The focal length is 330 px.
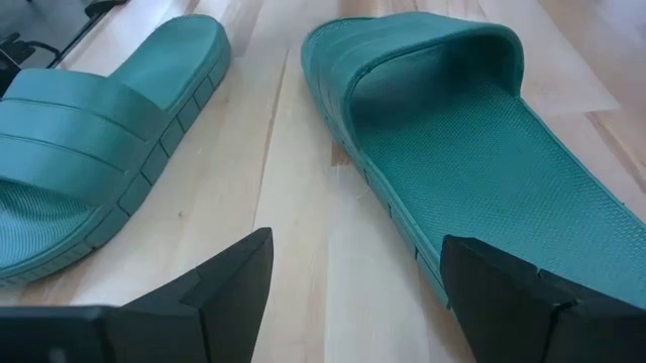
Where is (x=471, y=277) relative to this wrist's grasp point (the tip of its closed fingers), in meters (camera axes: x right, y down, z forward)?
(0.028, 0.006, -0.025)

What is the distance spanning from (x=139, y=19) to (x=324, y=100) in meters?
0.352

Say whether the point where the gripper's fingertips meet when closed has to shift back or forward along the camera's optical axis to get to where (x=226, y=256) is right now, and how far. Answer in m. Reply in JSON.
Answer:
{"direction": "back", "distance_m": 0.028}

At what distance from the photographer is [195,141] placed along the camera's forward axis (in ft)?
0.798

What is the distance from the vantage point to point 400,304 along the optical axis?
0.149m

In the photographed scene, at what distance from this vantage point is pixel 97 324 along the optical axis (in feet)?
0.116

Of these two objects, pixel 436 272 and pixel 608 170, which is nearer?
pixel 436 272

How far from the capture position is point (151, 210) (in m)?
0.209

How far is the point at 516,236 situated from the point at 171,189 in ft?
0.657

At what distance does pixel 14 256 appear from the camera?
0.584 feet

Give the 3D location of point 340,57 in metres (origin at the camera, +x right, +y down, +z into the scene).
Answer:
(0.008, -0.066, 0.172)

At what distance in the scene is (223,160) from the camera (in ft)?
0.739

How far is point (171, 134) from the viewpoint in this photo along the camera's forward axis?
0.233 m

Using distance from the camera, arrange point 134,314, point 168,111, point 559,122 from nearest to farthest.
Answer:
1. point 134,314
2. point 559,122
3. point 168,111

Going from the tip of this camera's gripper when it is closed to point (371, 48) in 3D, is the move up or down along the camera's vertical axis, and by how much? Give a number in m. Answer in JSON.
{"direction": "up", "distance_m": 0.084}

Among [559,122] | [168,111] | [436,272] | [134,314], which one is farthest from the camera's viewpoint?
[168,111]

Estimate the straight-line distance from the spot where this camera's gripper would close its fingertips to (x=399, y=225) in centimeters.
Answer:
5.7

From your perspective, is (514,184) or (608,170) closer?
(514,184)

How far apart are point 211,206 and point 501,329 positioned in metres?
0.171

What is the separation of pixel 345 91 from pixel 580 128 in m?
0.146

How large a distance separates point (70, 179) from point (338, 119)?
0.496 ft

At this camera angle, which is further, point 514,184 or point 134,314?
point 514,184

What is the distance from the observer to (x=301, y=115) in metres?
0.241

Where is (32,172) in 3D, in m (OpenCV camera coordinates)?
(-0.158, -0.005, 0.175)

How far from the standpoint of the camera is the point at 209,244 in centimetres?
18.6

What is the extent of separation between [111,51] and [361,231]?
0.366 metres

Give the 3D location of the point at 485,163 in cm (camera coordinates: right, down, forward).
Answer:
(7.9, -0.9, 16.0)
